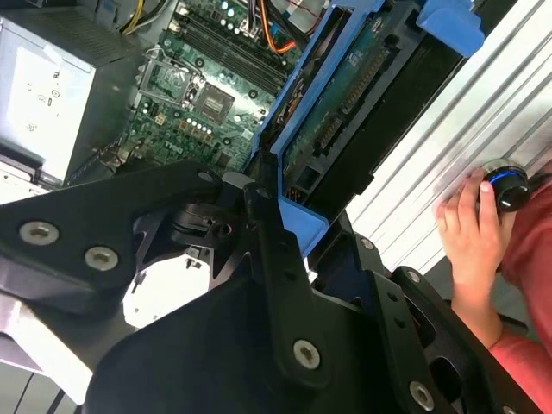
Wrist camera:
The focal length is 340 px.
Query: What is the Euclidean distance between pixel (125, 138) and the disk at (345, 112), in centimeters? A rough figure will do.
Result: approx. 43cm
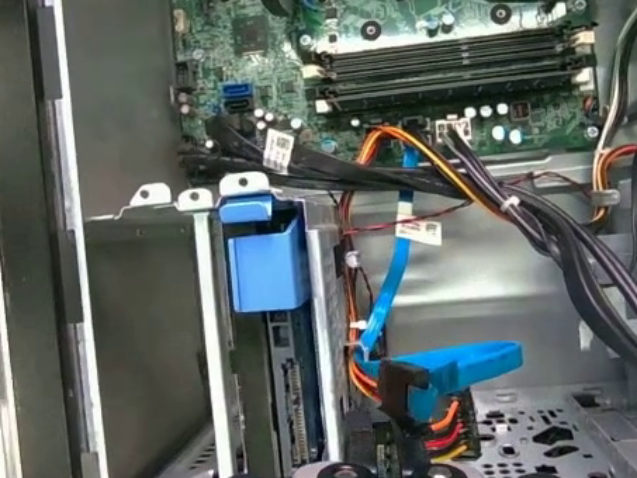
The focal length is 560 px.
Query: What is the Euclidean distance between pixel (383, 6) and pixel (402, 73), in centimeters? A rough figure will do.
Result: approx. 4cm
